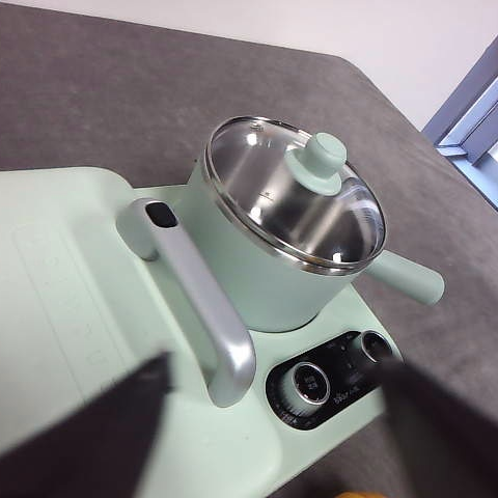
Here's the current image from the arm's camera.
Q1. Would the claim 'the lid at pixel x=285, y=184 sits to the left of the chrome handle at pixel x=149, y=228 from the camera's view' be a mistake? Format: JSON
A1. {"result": "yes"}

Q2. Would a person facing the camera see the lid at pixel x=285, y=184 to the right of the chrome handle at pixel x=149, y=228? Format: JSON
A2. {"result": "no"}

